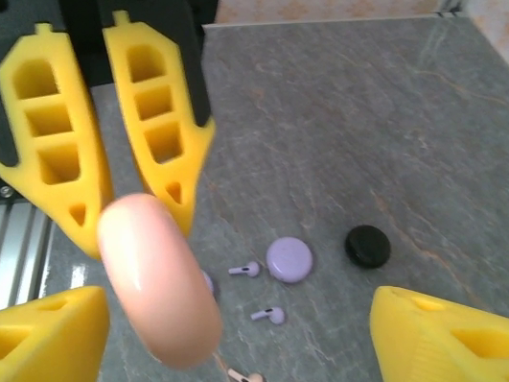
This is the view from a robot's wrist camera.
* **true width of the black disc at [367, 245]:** 49mm
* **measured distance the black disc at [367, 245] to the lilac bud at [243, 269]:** 137mm
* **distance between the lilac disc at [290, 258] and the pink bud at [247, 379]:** 122mm
